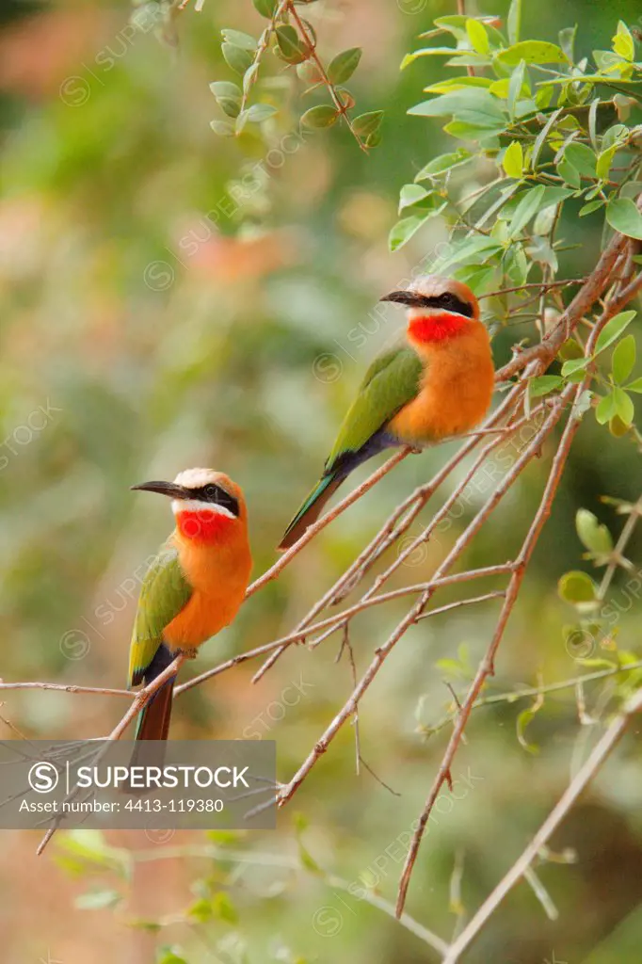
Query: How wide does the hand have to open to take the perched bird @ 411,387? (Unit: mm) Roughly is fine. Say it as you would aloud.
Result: Seventy-one millimetres
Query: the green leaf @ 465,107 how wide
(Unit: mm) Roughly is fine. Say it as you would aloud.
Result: Nineteen millimetres
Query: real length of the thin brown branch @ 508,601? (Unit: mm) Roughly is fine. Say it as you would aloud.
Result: Four hundred three millimetres
